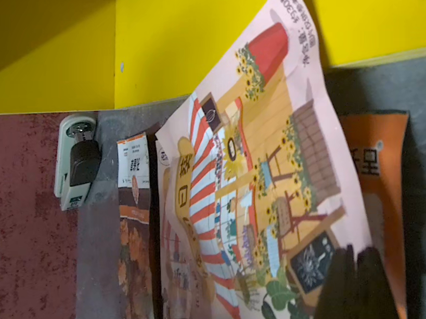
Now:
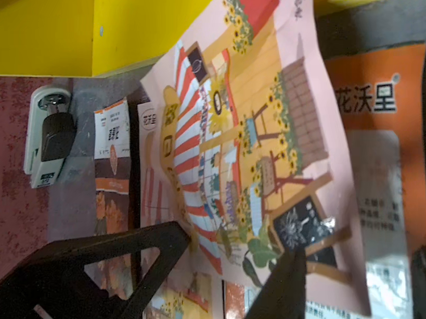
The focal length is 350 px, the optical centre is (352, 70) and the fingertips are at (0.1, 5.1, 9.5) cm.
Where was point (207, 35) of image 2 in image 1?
[220, 86]
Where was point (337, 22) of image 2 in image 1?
[333, 81]
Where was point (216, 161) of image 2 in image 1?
[232, 207]
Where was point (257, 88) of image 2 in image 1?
[270, 132]
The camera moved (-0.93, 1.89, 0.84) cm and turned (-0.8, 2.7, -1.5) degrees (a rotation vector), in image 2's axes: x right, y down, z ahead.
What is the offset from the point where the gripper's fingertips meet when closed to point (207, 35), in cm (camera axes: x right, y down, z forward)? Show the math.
Match in image 1: (220, 86)
Lens distortion: small, but non-square pixels can throw off triangulation
Depth ≈ 16.2 cm
Right of the camera = (x - centre x) * depth / focal length = (207 - 352) * 16.2 / 350 = -6.7 cm
Down from the camera = (y - centre y) * depth / focal length = (35 - 70) * 16.2 / 350 = -1.6 cm
From the fingertips = (right, down, depth) - fingertips = (-6.7, -1.6, 16.2) - (0.1, 5.1, 9.5) = (-6.8, -6.7, 6.7) cm
Would closing now pinch that exact spot? no
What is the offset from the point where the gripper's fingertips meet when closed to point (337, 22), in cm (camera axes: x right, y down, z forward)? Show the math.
Match in image 1: (333, 81)
Lens distortion: small
With the camera's turn undone = (333, 81) rotated by (0.8, -2.7, 1.5) degrees = (316, 75)
Parallax in y = 75 - 22 = 53 px
Pixels from centre = 75 - 70 = 5 px
Depth = (focal length * move down - pixels from centre * move ahead) / parallax = (350 * 1.89 - 5 * 0.84) / 53 = (661.5 - 4.2) / 53 = 657.3 / 53 = 12.4 cm
Right of the camera = (x - centre x) * depth / focal length = (337 - 352) * 12.4 / 350 = -0.5 cm
Down from the camera = (y - centre y) * depth / focal length = (22 - 70) * 12.4 / 350 = -1.7 cm
From the fingertips = (right, down, depth) - fingertips = (-0.5, -1.7, 12.4) - (0.1, 5.1, 9.5) = (-0.6, -6.8, 2.9) cm
Would closing now pinch that exact spot? no
